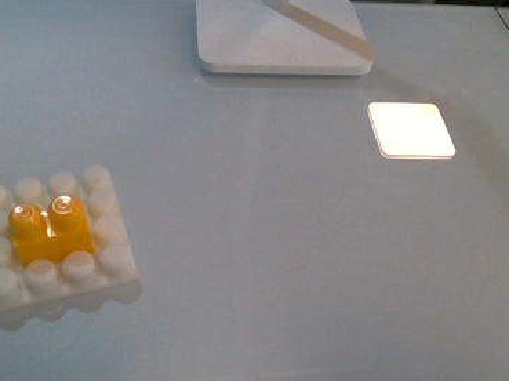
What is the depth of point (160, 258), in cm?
49.0
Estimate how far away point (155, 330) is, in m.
0.457
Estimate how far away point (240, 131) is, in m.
0.954
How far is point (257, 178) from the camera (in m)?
0.949
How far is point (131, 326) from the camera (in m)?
0.458
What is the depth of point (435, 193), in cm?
61.1
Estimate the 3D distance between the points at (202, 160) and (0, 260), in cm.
25.1
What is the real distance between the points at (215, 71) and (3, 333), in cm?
40.9
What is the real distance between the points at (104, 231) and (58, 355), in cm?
11.6
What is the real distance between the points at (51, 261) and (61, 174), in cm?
10.1
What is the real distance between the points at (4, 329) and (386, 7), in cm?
81.5
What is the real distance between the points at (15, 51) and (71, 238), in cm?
41.4
